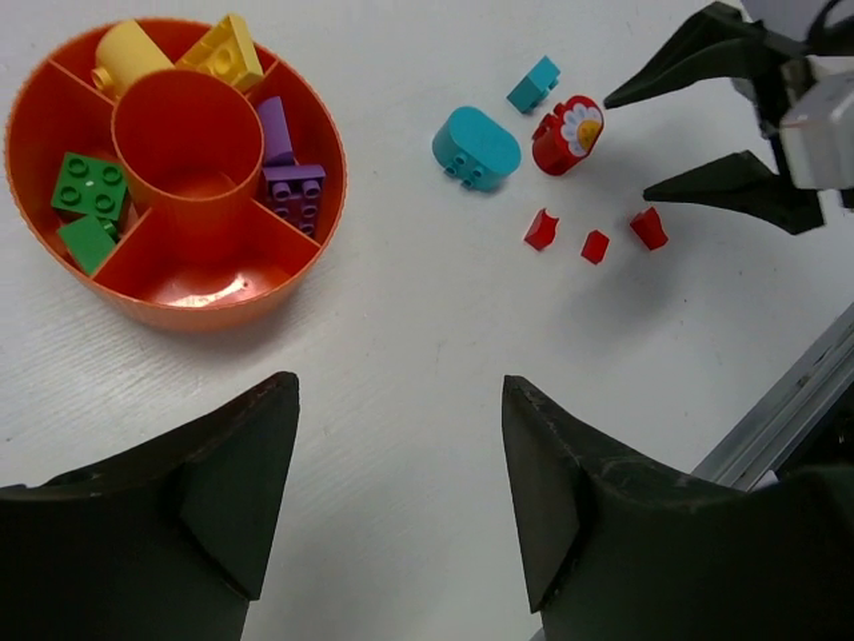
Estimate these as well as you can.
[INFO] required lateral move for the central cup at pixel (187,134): Left
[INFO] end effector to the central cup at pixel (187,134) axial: 0.163 m
